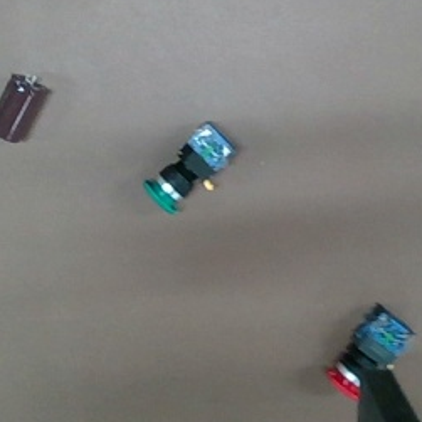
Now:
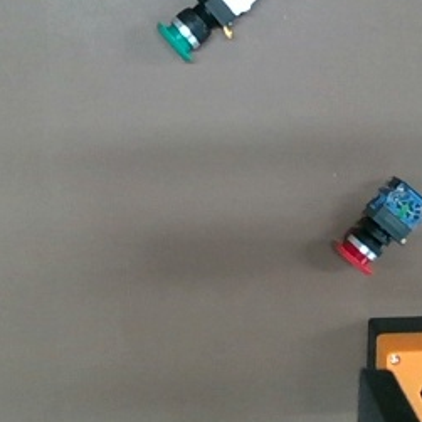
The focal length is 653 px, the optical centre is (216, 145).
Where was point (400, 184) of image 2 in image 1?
[383, 312]
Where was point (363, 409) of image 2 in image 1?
on the gripper
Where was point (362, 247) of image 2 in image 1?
[349, 375]
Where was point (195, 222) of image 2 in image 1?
[192, 357]
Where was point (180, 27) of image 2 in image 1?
[163, 185]
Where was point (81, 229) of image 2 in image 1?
[85, 369]
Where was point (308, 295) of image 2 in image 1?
[304, 418]
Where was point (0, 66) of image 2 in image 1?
[1, 225]
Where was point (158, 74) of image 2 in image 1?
[147, 224]
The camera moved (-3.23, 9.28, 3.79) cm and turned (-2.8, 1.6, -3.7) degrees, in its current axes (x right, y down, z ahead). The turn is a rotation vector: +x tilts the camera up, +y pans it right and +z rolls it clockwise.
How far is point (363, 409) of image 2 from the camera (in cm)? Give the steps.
Match in image 1: it moves with the camera, so can't triangulate
Depth ≈ 14.4 cm
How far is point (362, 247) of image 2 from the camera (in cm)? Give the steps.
Match in image 1: (349, 375)
Lens distortion: small
Corrected for the turn = (349, 375) rotated by (2.8, -1.6, 3.7) degrees = (314, 346)
Disparity in y = 346 - 247 = 99 px
Pixels from centre = 346 - 145 = 201 px
Depth = (focal length × move down - pixels from centre × move ahead) / disparity = (653 × 9.28 - 201 × 3.79) / 99 = (6059.84 - 761.79) / 99 = 5298.05 / 99 = 53.5 cm
